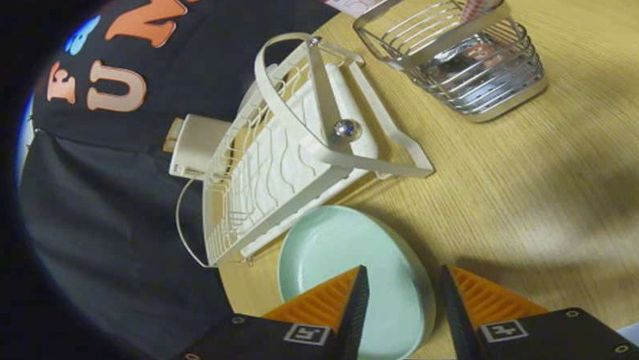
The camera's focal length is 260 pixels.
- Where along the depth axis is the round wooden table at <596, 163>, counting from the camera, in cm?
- ~9.0 cm
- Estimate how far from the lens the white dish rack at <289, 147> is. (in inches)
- ~15.2 in
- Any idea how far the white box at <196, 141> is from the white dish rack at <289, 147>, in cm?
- ~39.0 cm
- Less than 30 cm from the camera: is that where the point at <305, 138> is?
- yes
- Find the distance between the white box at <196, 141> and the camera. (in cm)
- ~64.3 cm
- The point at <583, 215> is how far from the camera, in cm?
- ~9.4 cm
